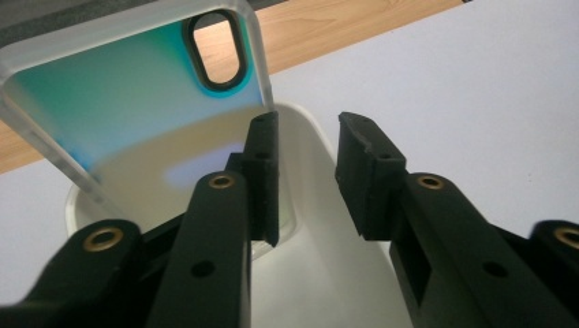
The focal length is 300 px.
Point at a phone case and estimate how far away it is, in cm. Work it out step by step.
Location: (114, 103)
Edge pixels: (37, 148), (268, 81)
Apparent size = √((268 - 37)² + (148 - 81)²) = 241 px
Real size ≈ 7.8 cm
Distance = focal length · real size / apparent size = 300 · 7.8 / 241 = 9.7 cm
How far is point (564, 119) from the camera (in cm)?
24.3
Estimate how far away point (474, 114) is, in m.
0.242
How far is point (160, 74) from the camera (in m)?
0.095
